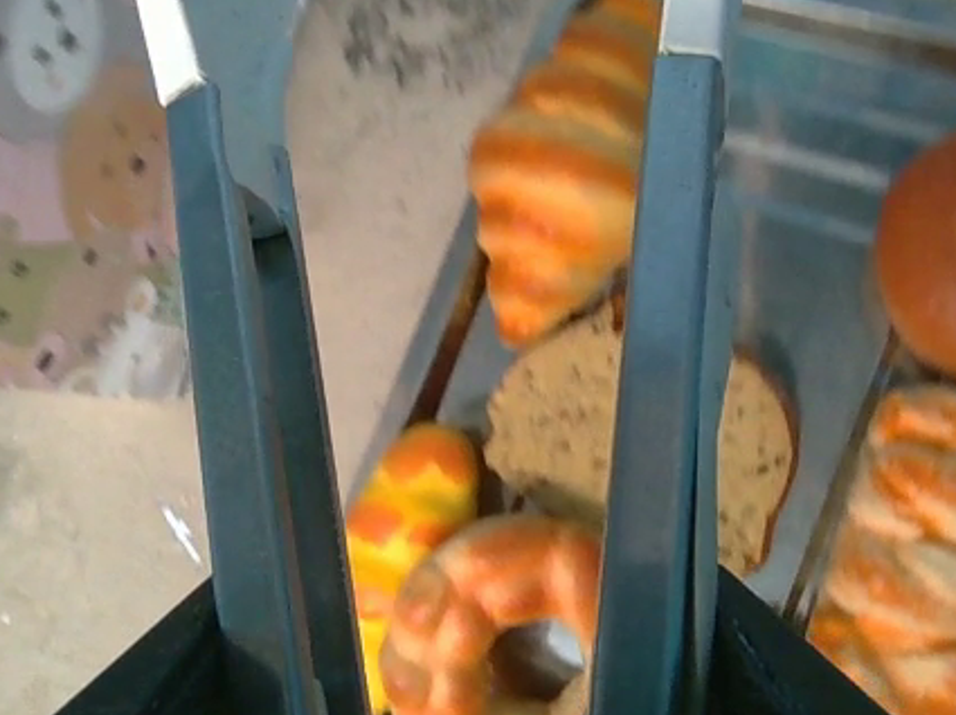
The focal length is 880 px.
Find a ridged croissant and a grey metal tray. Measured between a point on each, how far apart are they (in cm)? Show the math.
Ridged croissant: pixel (556, 156), depth ~ 31.8 cm
Grey metal tray: pixel (851, 77), depth ~ 33.8 cm
Gap across the image ~ 12.1 cm
Depth gap = 33.8 - 31.8 = 2.0 cm
Total distance = sqrt(gap across the image**2 + depth gap**2) = sqrt(12.1**2 + 2.0**2) = 12.3 cm
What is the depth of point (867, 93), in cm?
33.5
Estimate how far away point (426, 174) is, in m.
0.394
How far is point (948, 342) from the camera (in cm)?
28.3
